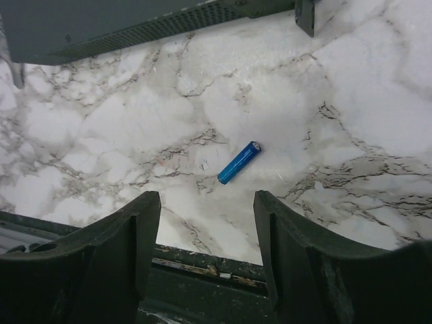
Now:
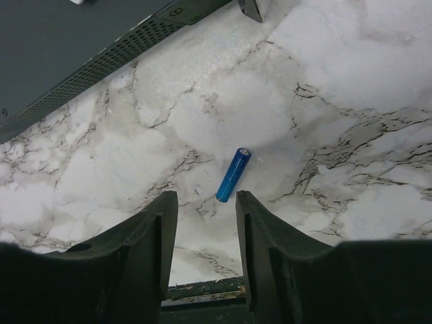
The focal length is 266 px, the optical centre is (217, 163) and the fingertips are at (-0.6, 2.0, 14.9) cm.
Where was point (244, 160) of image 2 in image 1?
[253, 153]
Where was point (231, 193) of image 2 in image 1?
[231, 178]
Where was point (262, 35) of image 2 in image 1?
[309, 48]
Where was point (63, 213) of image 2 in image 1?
[82, 144]
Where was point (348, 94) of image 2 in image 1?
[365, 128]
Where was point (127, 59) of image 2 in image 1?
[185, 28]
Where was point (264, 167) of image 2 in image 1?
[268, 166]
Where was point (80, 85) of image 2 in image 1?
[138, 37]
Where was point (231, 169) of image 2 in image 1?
[239, 157]
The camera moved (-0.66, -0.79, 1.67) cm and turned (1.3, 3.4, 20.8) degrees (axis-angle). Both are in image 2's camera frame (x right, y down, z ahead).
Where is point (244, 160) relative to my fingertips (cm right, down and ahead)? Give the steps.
Match in image 1: (253, 153)
Lens distortion: small
Corrected for the turn = (253, 153) rotated by (-1.3, -3.4, -20.8) degrees = (233, 150)
Disparity in x = 233 − 244 = -11 px
Pixels from centre = 233 − 217 = 16 px
Depth = (focal length × move right − pixels from centre × move ahead) / disparity = (266 × (-0.66) − 16 × 1.67) / (-11) = (-175.56 − 26.72) / (-11) = -202.28 / (-11) = 18.4 cm
Right of the camera = (x − centre x) × depth / focal length = (244 − 217) × 18.4 / 266 = 1.9 cm
Down from the camera = (y − centre y) × depth / focal length = (160 − 163) × 18.4 / 266 = -0.2 cm
Offset = (right, down, depth) − fingertips = (1.9, -0.2, 18.4) − (-0.6, 2.0, 14.9) = (2.5, -2.2, 3.5) cm
Between the fingers? no
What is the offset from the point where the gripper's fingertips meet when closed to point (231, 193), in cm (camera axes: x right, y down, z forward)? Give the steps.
Match in image 1: (231, 178)
Lens distortion: small
Corrected for the turn = (231, 178) rotated by (-1.3, -3.4, -20.8) degrees = (221, 181)
Disparity in y = 181 − 193 = -12 px
Pixels from centre = 181 − 163 = 18 px
Depth = (focal length × move down − pixels from centre × move ahead) / disparity = (266 × (-0.79) − 18 × 1.67) / (-12) = (-210.14 − 30.06) / (-12) = -240.2 / (-12) = 20.0 cm
Right of the camera = (x − centre x) × depth / focal length = (231 − 217) × 20.0 / 266 = 1.1 cm
Down from the camera = (y − centre y) × depth / focal length = (193 − 163) × 20.0 / 266 = 2.3 cm
Offset = (right, down, depth) − fingertips = (1.1, 2.3, 20.0) − (-0.6, 2.0, 14.9) = (1.7, 0.3, 5.1) cm
Between the fingers? no
